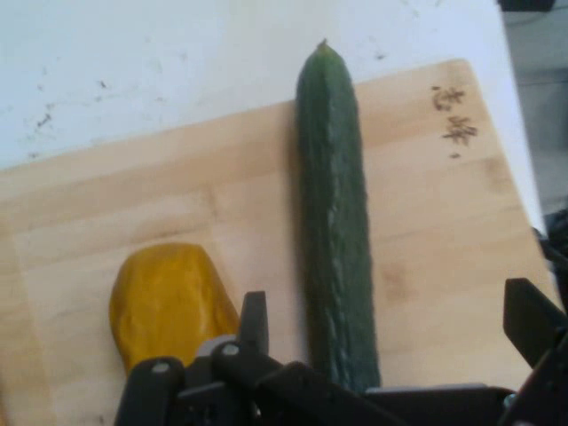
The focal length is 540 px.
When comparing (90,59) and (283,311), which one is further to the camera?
(90,59)

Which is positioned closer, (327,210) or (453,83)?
(327,210)

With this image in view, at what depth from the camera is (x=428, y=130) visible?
33.4 centimetres

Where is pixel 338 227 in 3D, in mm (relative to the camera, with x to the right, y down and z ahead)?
(29, 8, 284)

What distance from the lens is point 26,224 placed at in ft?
1.096

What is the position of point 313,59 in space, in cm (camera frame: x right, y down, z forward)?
(1.7, -8.8, 30.9)

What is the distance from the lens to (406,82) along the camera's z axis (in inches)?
13.58

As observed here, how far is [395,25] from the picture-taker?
361mm

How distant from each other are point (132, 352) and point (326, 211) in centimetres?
12.0

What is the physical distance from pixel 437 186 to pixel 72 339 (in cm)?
23.2

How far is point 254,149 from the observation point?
338 millimetres

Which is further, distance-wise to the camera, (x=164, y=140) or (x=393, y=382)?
(x=164, y=140)

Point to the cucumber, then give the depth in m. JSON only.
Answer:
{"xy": [332, 204], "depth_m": 0.287}

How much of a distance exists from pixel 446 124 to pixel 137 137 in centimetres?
19.6

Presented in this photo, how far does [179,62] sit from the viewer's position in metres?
0.365

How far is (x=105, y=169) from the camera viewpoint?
0.341 m

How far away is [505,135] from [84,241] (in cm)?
26.7

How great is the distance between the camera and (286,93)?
35.2 cm
